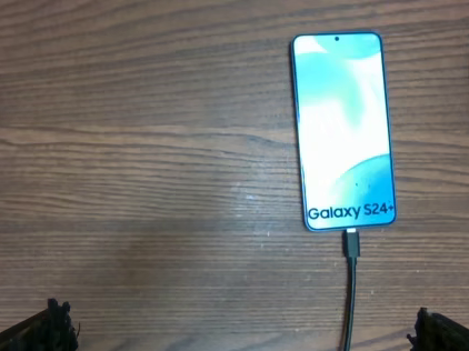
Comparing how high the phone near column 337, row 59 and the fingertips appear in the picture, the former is higher.
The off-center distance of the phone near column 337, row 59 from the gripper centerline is 7 centimetres to the right.
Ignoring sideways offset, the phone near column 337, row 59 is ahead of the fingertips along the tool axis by 24 centimetres.
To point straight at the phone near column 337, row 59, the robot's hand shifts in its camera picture up.
